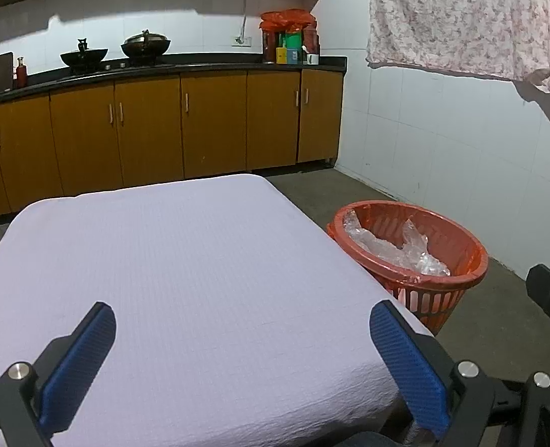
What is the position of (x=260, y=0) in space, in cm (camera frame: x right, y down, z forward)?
(-7.2, -175.0, 198.3)

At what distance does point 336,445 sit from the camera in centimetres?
23.0

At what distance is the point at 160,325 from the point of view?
0.28m

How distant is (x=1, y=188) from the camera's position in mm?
1238

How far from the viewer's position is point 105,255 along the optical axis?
383mm

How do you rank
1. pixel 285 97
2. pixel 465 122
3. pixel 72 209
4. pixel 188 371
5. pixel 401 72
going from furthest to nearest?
pixel 285 97
pixel 401 72
pixel 465 122
pixel 72 209
pixel 188 371

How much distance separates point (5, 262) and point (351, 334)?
0.48 meters

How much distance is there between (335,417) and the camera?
8.69 inches

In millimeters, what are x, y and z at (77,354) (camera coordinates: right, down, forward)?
(-60, 41, 75)

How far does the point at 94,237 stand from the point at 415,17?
6.047 ft

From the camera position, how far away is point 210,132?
176.5 centimetres

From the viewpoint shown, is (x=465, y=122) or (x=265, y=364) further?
(x=465, y=122)

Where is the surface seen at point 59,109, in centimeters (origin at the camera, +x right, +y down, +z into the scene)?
(-112.6, -60.9, 126.7)

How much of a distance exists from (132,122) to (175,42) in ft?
2.71

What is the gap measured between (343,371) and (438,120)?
160.5 cm

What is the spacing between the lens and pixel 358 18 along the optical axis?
5.606 feet

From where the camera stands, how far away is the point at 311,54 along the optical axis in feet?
6.70

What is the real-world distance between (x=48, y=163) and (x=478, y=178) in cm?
226.8

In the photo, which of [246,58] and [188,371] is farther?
[246,58]

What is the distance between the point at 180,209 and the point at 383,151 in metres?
1.66

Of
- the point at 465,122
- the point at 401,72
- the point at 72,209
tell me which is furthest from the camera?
the point at 401,72

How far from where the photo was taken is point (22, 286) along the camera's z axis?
29.6 cm

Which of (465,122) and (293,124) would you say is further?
(293,124)
